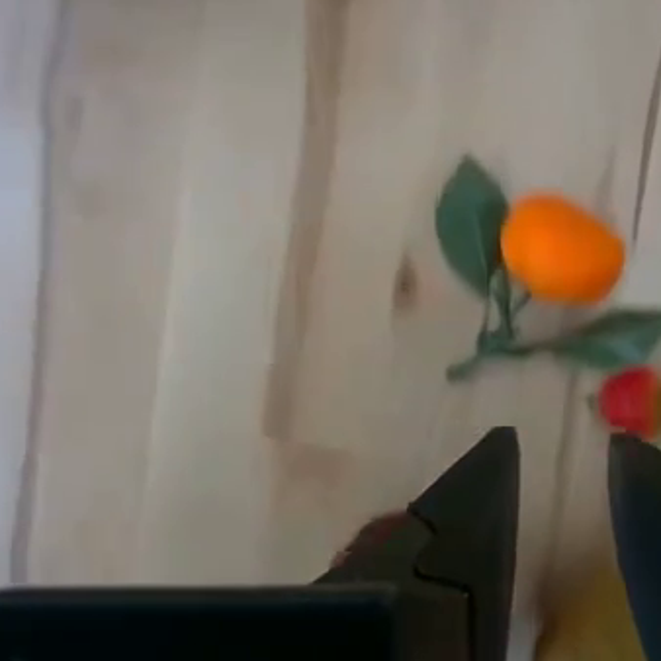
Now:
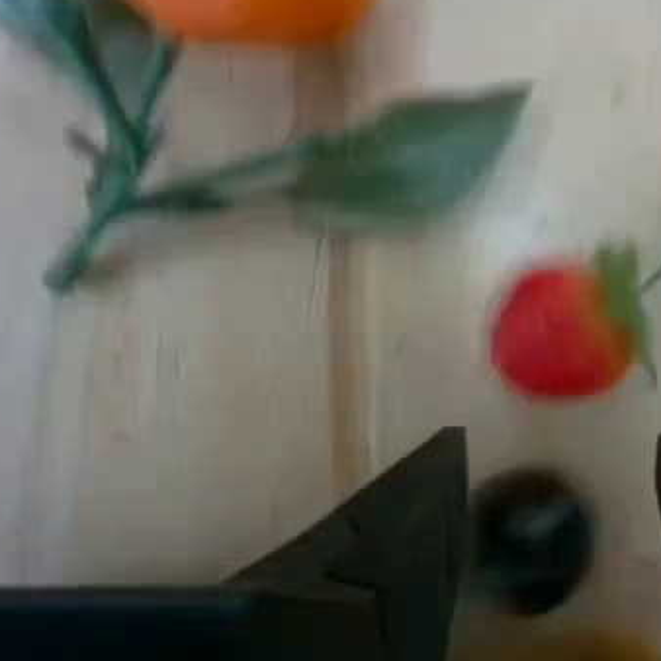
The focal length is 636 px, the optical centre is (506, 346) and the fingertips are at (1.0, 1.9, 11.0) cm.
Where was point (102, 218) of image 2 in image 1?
[481, 354]
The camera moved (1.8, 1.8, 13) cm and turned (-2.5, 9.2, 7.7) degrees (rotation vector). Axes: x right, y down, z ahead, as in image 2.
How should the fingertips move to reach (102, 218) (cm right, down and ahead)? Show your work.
Match in image 1: (481, 354)
Lens distortion: small
Corrected for the turn = (481, 354) rotated by (2.5, -9.2, -7.7) degrees = (377, 336)
Shift in x = 377 - 102 = 275 px
Pixels from centre = 377 - 506 = -129 px
Depth = (focal length * move right - pixels from centre * move ahead) / shift = (636 * 1.8 - (-129) * 13) / 275 = (1144.8 - (-1677)) / 275 = 2821.8 / 275 = 10.3 cm
Right of the camera = (x - centre x) * depth / focal length = (102 - 506) * 10.3 / 636 = -6.5 cm
Down from the camera = (y - centre y) * depth / focal length = (218 - 346) * 10.3 / 636 = -2.1 cm
Offset = (right, down, depth) - fingertips = (-6.5, -2.1, 10.3) - (1.0, 1.9, 11.0) = (-7.5, -4.0, -0.7) cm
If I closed now, would that point be between the fingertips? no
